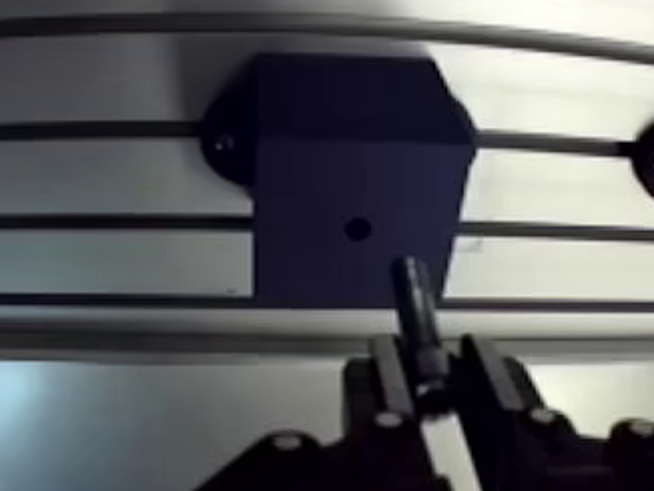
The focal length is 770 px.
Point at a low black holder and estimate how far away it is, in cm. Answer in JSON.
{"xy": [340, 135], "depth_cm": 25.5}
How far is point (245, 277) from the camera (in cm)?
38.1
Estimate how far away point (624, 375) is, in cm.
42.6
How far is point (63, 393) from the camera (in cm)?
41.5
